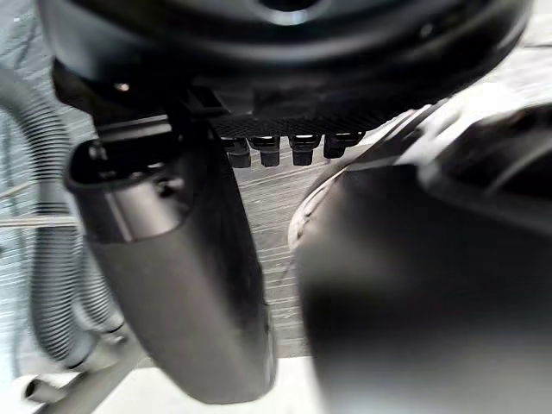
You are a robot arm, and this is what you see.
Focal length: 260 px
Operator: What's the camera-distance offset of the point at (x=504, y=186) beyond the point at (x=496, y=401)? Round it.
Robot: roughly 6 centimetres
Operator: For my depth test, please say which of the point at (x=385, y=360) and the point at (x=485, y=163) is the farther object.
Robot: the point at (x=485, y=163)
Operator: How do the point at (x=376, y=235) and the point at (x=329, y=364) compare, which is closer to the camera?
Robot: the point at (x=329, y=364)
